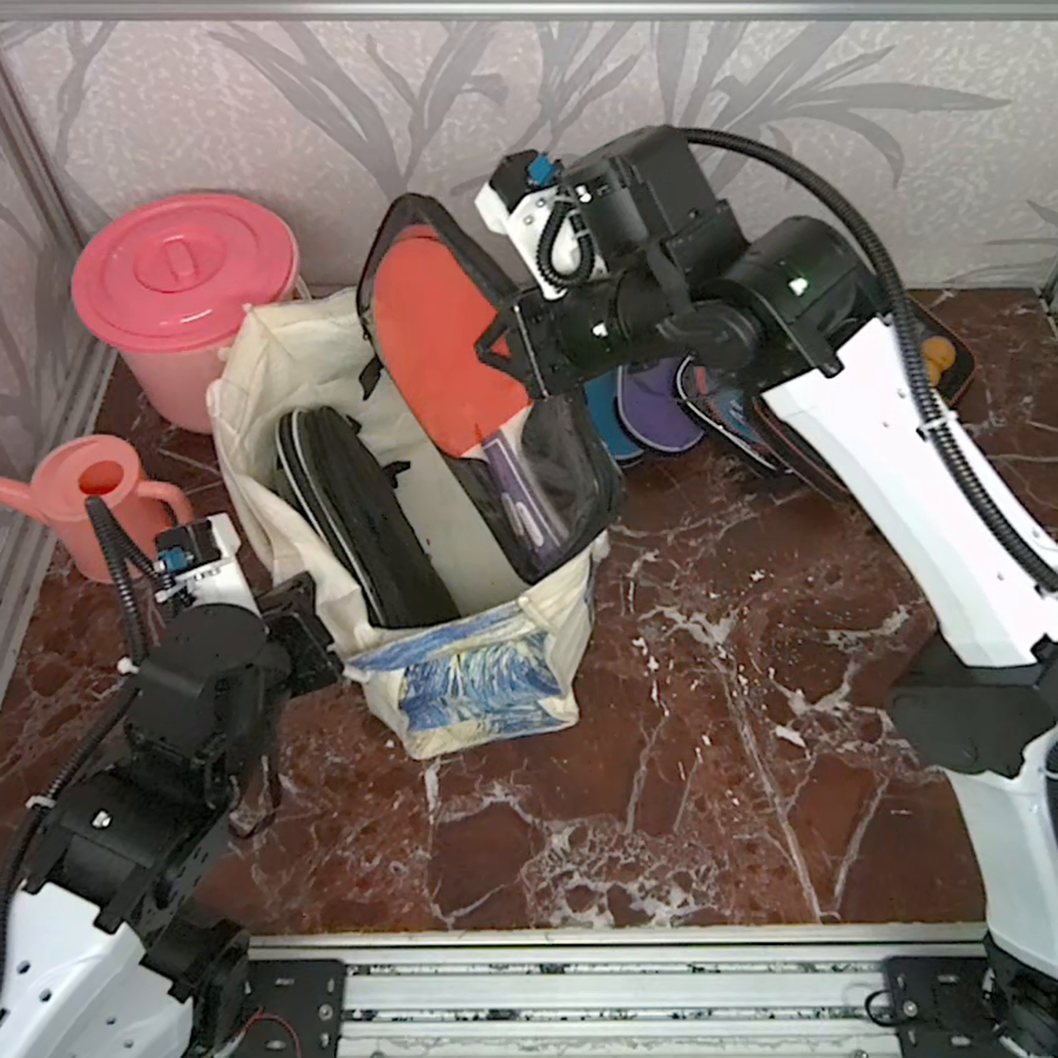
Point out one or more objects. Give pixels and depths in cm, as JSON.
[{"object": "pink bucket with lid", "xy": [147, 275], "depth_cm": 98.9}, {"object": "aluminium cage frame", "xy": [80, 317], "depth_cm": 96.6}]
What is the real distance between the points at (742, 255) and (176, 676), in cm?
37.9
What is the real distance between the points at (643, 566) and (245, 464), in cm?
39.5
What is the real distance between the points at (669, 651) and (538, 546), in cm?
29.0
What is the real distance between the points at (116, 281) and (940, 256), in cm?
94.5
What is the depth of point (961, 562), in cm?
49.3
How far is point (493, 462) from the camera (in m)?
0.728
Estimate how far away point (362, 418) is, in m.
1.023
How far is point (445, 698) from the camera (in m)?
0.804
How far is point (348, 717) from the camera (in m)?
0.901
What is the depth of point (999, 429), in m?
1.105
